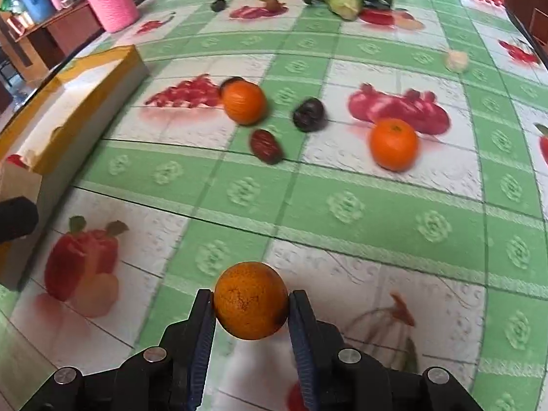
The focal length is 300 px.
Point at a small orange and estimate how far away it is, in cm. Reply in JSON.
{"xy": [251, 305], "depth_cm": 10.4}
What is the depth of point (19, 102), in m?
1.742
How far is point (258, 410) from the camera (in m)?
0.132
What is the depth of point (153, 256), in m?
0.190
